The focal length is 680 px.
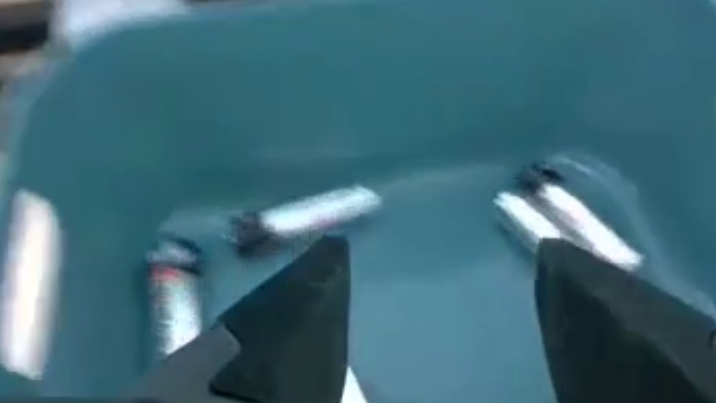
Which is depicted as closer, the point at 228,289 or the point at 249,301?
the point at 249,301

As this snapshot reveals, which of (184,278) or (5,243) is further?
(184,278)

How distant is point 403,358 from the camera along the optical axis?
0.688 ft

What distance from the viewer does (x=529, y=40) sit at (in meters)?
0.22

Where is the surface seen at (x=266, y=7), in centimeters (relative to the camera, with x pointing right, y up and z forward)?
(-2.6, 5.6, 19.1)

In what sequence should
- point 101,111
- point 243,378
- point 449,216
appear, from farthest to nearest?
point 449,216
point 101,111
point 243,378

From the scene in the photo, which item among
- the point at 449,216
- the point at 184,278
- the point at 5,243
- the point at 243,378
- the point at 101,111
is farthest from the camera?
the point at 449,216

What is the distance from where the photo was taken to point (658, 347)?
0.221 feet

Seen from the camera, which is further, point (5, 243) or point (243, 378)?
point (5, 243)

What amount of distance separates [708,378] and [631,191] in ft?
0.63

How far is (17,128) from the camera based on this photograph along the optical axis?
16.6 cm

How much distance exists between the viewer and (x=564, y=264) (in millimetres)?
90

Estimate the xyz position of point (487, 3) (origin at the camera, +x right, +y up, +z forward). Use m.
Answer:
(0.040, 0.062, 0.204)

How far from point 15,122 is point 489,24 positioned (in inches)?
5.43

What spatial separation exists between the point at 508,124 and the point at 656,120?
0.05m

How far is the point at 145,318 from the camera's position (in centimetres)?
21.2

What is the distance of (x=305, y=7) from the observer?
192 mm

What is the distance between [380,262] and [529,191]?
2.33 inches

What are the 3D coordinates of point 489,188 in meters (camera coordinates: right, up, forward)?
(0.048, 0.005, 0.245)

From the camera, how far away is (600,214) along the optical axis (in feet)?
0.78

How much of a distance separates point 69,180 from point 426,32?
0.367ft

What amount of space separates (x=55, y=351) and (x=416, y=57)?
13.0 cm

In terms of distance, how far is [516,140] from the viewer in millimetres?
246
